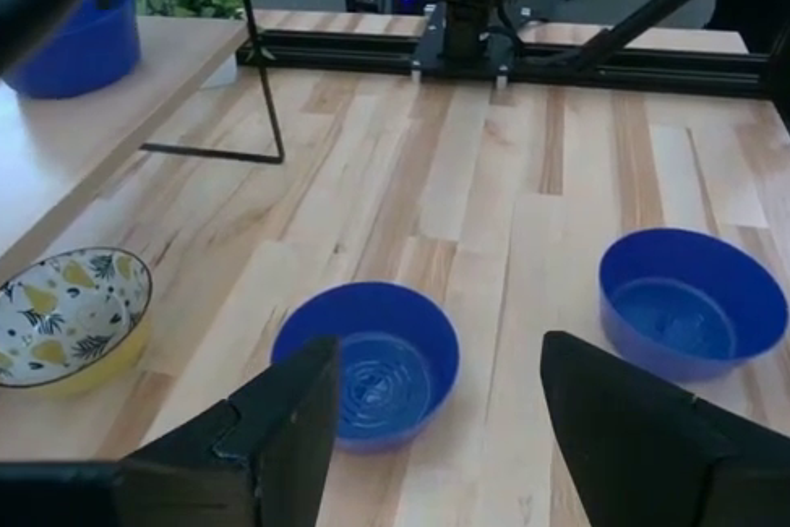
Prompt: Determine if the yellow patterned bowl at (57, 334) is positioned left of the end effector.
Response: Yes

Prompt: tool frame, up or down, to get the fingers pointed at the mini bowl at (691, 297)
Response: Down

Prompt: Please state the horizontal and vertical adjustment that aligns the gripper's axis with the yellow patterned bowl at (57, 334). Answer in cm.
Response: Left by 27.0 cm and down by 12.8 cm

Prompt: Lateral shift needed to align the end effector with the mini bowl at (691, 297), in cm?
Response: Right by 21.9 cm

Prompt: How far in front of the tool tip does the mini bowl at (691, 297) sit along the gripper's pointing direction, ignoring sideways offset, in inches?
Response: Roughly 11.0 in

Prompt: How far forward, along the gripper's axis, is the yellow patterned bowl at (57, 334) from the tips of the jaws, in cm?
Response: Roughly 25.7 cm

